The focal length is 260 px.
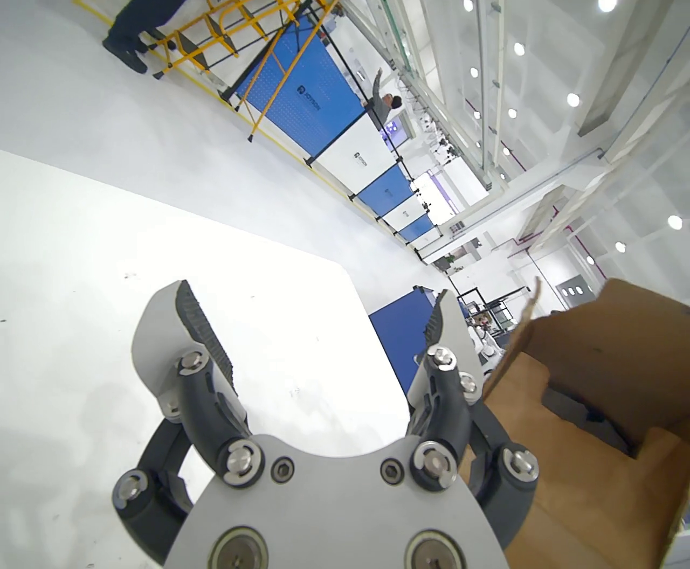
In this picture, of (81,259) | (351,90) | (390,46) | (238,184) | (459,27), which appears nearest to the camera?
(81,259)

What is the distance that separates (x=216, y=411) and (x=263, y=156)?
9.493ft

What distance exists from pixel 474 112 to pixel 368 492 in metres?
7.735

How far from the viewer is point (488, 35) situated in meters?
3.628

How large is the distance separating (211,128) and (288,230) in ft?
3.278

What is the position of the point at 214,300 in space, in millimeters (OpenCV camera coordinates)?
(-171, 13, 359)

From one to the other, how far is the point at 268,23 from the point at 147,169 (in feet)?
5.718

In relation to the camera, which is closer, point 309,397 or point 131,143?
point 309,397

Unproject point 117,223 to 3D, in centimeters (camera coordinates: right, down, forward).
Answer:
(-26.1, -8.1, 29.5)

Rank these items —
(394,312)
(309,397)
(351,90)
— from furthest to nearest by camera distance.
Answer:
1. (351,90)
2. (394,312)
3. (309,397)

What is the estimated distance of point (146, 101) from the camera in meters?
1.503

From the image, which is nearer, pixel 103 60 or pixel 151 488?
pixel 151 488

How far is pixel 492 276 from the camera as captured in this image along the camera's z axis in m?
6.151

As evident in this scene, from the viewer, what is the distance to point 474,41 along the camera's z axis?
420.4cm

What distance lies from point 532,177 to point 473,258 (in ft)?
7.698

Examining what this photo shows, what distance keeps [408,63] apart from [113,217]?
743.2cm

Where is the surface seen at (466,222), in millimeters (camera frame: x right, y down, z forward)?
(2665, -1404, 5204)

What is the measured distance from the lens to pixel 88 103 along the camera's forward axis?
113.9 centimetres

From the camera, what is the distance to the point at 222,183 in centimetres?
174.9

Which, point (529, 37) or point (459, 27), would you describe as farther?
point (459, 27)

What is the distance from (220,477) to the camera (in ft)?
0.188

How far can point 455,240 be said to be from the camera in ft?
18.109

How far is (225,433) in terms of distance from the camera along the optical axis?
2.55 inches
